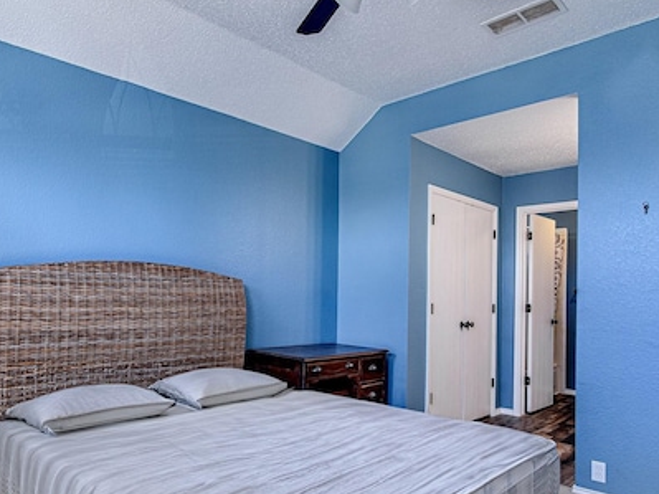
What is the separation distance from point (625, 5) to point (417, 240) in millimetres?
1924

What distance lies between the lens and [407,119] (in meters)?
4.12

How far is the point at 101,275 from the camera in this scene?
2676 mm

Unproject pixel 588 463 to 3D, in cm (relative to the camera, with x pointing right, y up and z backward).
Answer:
(159, -135, -303)

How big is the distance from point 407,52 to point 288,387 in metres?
2.40

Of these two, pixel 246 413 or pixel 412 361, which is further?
pixel 412 361

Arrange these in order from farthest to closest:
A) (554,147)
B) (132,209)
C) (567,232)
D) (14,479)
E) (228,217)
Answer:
(567,232), (554,147), (228,217), (132,209), (14,479)

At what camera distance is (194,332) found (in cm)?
310

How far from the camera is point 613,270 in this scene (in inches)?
121

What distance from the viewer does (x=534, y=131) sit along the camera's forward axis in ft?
13.3

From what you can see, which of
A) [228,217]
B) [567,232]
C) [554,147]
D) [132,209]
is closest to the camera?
[132,209]

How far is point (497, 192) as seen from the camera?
5.42 meters

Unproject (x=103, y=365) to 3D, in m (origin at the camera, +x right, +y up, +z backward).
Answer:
(-1.33, -0.70, -2.62)

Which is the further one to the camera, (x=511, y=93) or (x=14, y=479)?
(x=511, y=93)

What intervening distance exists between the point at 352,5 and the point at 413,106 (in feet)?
6.68

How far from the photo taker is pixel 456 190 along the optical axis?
4686 millimetres

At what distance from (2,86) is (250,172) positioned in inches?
68.0

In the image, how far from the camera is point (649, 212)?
2998 mm

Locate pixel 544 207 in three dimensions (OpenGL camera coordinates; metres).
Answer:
(2.16, 0.38, -5.20)

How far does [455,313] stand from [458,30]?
95.9 inches

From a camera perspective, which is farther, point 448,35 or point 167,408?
point 448,35

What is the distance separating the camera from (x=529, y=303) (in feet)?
17.1

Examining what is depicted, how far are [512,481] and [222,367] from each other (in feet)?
6.54
